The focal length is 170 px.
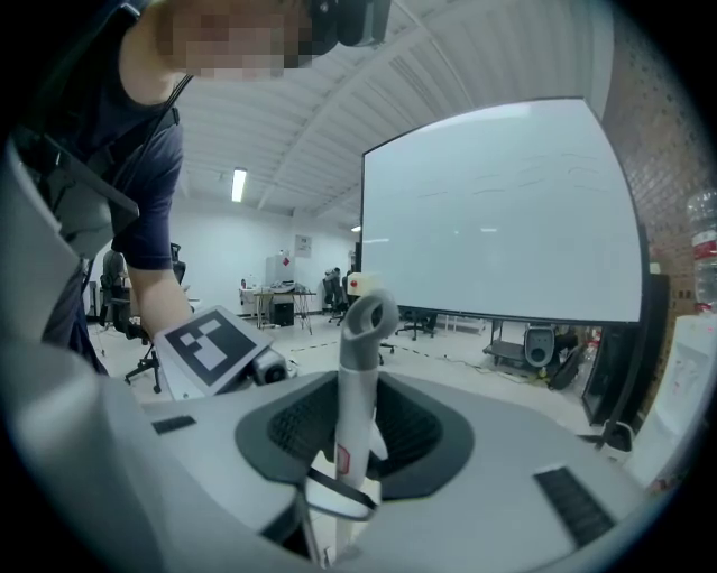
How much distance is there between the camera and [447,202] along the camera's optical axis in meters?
0.565

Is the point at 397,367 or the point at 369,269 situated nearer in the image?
the point at 369,269

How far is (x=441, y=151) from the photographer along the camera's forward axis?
0.556 meters

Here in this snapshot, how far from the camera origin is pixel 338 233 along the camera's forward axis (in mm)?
4827

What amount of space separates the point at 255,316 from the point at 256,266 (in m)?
1.206

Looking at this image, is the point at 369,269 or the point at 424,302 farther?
the point at 369,269

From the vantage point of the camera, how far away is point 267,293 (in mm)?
2341

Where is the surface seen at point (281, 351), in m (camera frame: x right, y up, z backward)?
(-1.033, -0.872, -2.061)

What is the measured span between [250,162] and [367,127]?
77.76 inches

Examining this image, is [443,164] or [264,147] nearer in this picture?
[443,164]

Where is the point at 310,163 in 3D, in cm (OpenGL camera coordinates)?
(-79.7, 203.2, -234.8)

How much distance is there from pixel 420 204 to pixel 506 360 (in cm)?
217.9

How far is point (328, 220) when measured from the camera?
4.641 meters

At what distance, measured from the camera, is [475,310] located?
0.509 m

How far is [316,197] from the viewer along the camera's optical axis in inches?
141.53

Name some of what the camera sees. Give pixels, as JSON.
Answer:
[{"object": "hook-topped handle", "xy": [362, 359]}]

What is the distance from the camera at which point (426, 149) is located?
0.599 meters

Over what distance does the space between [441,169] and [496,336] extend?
2.223 m
